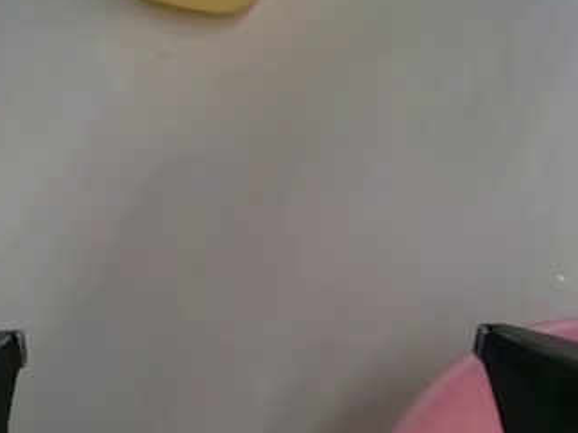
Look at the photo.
Looking through the camera, the point at [144, 6] is about 266 mm away.
In camera coordinates, the point at [326, 56] has a depth of 269 mm.
In camera coordinates, the point at [101, 337] has a depth of 206 mm.
From where the picture was taken, the point at [575, 292] is about 233 mm away.
